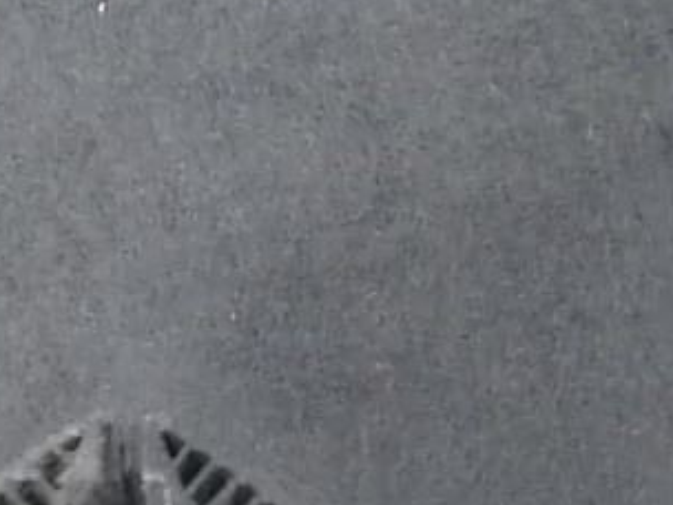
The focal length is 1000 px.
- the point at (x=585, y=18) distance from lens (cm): 18.3
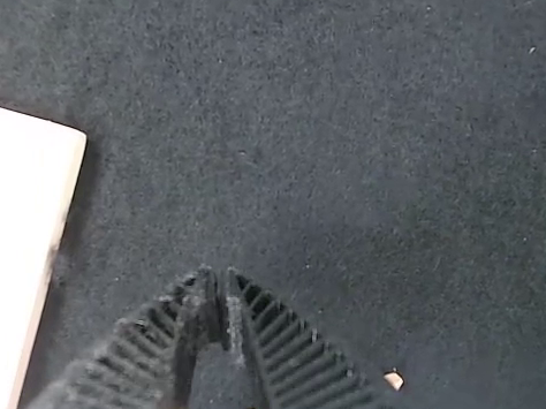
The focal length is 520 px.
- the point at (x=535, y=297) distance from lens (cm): 16.3
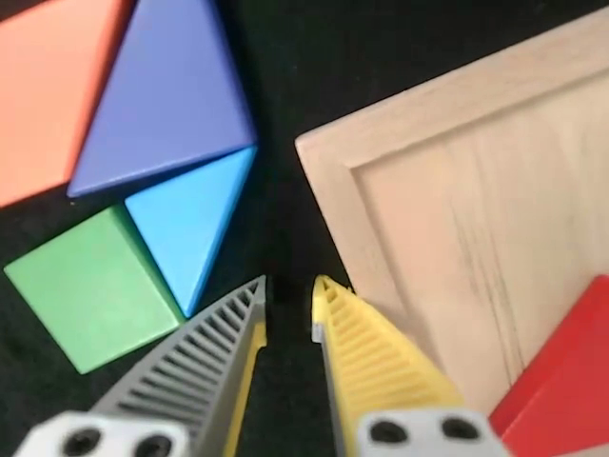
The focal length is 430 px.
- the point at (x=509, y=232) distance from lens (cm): 10.9
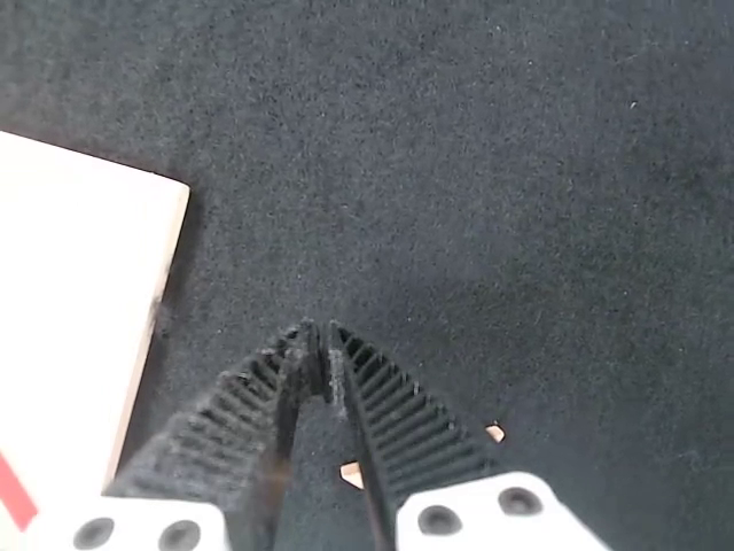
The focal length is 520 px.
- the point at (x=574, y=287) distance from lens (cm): 16.0
